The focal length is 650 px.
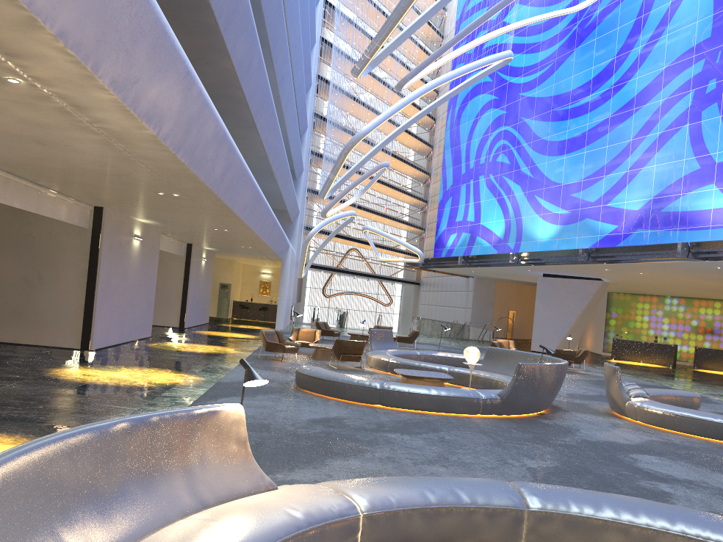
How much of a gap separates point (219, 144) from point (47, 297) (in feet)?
25.8

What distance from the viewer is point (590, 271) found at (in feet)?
99.6

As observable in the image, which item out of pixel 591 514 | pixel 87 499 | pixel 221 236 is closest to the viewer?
pixel 87 499

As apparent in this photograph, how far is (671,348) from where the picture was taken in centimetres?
3219

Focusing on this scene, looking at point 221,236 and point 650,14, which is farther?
point 650,14

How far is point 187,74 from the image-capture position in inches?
291

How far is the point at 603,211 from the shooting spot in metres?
27.7

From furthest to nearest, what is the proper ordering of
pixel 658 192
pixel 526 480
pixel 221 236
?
1. pixel 658 192
2. pixel 221 236
3. pixel 526 480

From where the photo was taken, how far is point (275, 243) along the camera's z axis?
25.3 metres

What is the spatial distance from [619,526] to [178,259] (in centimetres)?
2361

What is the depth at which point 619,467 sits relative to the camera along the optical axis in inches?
320

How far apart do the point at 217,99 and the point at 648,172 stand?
17.1 meters

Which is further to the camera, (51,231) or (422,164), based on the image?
(422,164)

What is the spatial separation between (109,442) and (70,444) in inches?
12.3

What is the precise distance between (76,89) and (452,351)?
23257 mm

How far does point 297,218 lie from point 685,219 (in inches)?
868

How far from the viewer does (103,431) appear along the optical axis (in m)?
3.52

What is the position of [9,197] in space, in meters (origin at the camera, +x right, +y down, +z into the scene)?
(-6.22, -1.30, 11.57)

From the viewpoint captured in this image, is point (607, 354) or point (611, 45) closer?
point (611, 45)

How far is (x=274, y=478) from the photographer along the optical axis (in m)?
6.22

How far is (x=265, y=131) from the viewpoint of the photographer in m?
18.2

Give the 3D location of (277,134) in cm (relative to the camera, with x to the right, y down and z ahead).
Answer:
(-255, -414, 1990)

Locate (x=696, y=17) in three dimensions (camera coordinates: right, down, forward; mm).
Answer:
(12324, -9308, 24342)
